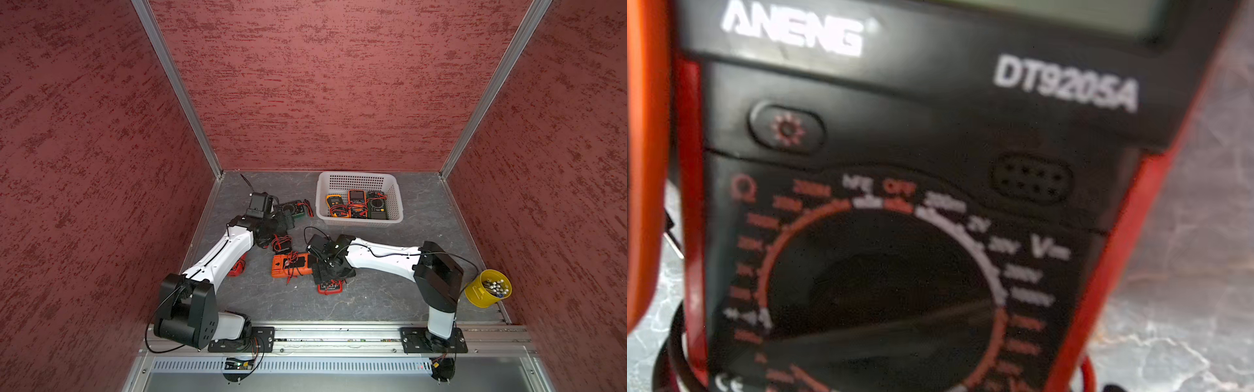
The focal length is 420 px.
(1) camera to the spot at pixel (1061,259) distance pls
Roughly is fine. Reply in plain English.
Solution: Judging by eye, the spot at pixel (1061,259) is 7 centimetres from the camera.
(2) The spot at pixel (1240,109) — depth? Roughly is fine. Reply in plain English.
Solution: Measured from the camera, the spot at pixel (1240,109) is 11 centimetres away.
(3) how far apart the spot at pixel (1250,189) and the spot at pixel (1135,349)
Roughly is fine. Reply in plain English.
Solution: A straight line from the spot at pixel (1250,189) to the spot at pixel (1135,349) would be 5 centimetres long.
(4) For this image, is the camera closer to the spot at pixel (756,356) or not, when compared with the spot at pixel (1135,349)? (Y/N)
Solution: Y
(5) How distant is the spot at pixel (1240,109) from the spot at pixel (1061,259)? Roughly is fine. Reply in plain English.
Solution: The straight-line distance between the spot at pixel (1061,259) and the spot at pixel (1240,109) is 7 centimetres.
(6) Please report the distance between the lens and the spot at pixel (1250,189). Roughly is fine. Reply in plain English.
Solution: The spot at pixel (1250,189) is at a depth of 12 centimetres.
